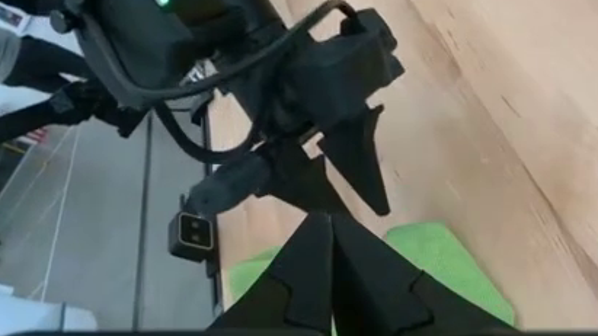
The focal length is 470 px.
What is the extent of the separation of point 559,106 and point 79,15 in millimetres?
300

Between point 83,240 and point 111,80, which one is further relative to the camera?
point 83,240

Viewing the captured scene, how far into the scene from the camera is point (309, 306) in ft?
0.213

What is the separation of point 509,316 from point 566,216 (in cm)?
7.0

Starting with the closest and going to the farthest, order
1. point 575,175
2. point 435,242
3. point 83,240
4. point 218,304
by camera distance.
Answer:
point 575,175
point 435,242
point 218,304
point 83,240

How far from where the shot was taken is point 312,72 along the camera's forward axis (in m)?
0.264

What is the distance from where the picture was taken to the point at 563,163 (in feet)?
0.978

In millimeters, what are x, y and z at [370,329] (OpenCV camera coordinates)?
(11, 25, 74)

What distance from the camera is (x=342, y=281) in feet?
0.289

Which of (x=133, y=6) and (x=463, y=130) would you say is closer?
(x=133, y=6)

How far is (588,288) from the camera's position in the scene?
10.49 inches

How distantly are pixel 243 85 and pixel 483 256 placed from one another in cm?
19.4

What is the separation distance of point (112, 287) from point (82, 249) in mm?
791

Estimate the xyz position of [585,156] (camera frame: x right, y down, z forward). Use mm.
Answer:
(176, -7, 290)

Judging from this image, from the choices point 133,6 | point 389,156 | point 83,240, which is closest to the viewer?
point 133,6

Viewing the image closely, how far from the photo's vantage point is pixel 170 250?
0.535 meters

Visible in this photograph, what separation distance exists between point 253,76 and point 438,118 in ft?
0.562

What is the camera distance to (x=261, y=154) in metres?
0.275

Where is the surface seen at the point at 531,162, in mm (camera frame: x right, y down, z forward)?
(154, -4, 313)

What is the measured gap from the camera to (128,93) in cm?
24.4

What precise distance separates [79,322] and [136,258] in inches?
27.79

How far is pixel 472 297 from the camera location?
0.294 m

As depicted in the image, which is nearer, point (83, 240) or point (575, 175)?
point (575, 175)
